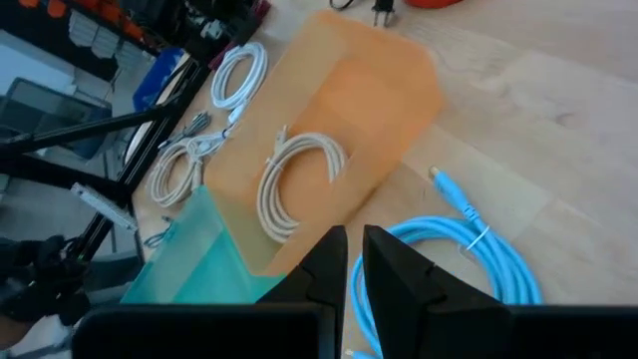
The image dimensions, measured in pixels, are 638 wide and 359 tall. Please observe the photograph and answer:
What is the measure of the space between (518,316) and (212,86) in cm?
62.6

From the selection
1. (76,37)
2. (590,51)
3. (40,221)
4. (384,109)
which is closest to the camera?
(590,51)

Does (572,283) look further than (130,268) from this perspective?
No

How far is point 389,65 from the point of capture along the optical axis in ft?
1.167

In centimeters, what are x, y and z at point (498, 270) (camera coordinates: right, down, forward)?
(12.8, 6.4, 23.1)

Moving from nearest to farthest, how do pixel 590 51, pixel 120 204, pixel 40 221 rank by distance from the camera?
pixel 590 51
pixel 120 204
pixel 40 221

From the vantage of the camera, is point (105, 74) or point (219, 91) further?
point (105, 74)

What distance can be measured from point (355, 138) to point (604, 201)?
0.730 feet

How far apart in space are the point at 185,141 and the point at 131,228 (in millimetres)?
226

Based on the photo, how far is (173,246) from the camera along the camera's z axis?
0.461 metres

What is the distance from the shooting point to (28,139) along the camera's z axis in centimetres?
56.6

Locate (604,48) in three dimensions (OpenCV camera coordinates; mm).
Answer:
(213, -100, 241)

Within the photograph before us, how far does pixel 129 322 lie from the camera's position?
0.116 ft

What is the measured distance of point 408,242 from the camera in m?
0.282

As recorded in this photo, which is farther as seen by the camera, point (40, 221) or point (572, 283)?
point (40, 221)

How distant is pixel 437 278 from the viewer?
0.221ft

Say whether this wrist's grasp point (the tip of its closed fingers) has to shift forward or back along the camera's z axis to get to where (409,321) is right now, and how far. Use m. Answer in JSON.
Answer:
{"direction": "back", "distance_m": 0.045}

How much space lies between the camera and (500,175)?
0.260 metres

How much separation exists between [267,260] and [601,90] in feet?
1.031

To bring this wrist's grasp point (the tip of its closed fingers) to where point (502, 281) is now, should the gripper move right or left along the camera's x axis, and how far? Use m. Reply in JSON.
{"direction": "right", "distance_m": 0.119}

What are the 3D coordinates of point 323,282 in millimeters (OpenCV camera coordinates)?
(1, 20, 66)

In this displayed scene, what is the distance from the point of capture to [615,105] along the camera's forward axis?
0.226 metres

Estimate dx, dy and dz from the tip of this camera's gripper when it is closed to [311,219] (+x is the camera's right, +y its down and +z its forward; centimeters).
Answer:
(-1.9, 1.6, 18.9)

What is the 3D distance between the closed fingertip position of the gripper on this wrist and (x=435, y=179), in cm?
18.6

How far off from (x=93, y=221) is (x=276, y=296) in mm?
875

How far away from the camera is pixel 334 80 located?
1.372ft

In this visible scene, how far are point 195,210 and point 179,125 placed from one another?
0.303 m
